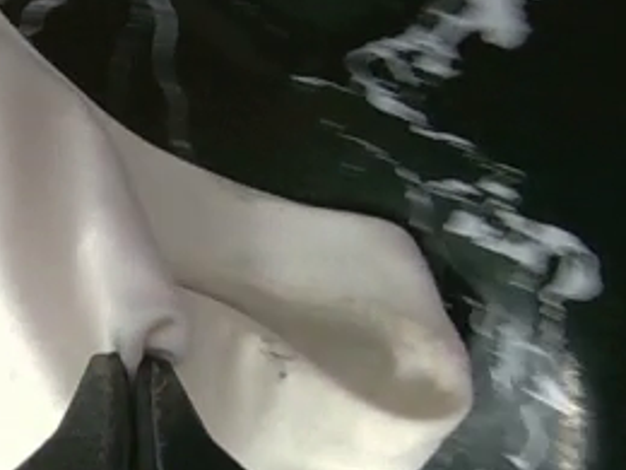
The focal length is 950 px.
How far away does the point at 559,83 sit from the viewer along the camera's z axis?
20.6cm

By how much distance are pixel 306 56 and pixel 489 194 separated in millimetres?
51

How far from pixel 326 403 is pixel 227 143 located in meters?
0.066

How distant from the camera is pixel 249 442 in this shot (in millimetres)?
219

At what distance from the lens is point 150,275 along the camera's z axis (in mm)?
153

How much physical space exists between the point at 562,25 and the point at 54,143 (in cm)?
10.5

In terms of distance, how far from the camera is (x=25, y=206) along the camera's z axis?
0.167 metres

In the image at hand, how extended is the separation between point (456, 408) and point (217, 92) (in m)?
0.092

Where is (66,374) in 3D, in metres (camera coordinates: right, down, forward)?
(-0.044, 0.025, 0.163)

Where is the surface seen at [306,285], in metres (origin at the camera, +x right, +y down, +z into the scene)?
(-0.002, 0.012, 0.226)

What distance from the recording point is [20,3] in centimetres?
23.5

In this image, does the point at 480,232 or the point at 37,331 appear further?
the point at 480,232

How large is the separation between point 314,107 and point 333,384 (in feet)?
0.208

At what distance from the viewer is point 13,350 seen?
173 mm

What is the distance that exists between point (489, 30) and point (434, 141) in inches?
1.03

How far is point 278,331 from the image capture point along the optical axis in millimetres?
225

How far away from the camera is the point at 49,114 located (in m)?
0.175

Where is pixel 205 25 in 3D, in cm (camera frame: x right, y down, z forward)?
(-2.6, -4.9, 22.3)

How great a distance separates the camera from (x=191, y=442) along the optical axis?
10.4cm
